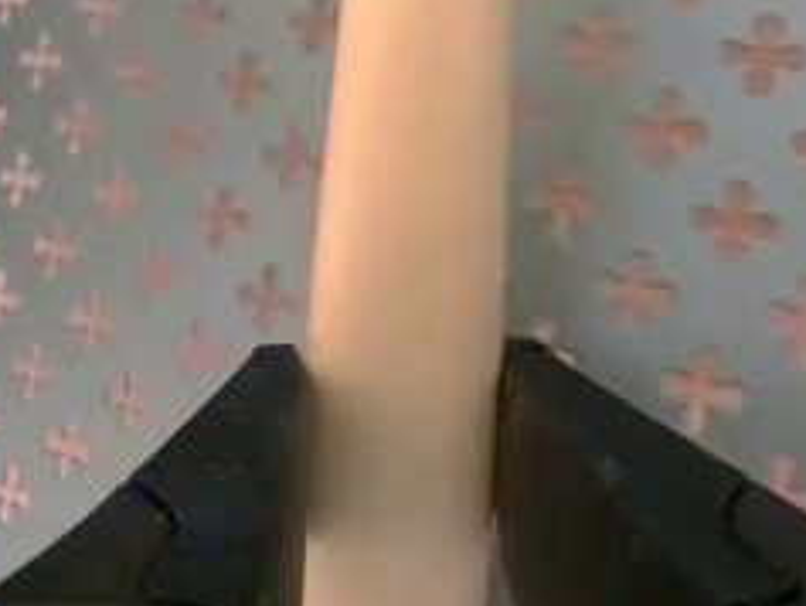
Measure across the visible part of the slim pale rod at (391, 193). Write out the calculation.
Real size ≈ 1.8 cm
Edges: (319, 189), (510, 200)
Size in the image = √((510 - 319)² + (200 - 189)²) = 191 px
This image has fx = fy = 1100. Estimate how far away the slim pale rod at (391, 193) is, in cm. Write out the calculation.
Depth = focal length × real size / size in the image = 1100 × 1.8 / 191 = 10.4 cm
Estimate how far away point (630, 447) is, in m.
0.079
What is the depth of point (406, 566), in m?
0.101
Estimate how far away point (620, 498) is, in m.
0.071
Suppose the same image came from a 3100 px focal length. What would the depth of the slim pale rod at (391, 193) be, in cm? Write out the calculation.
Depth = focal length × real size / size in the image = 3100 × 1.8 / 191 = 29.2 cm
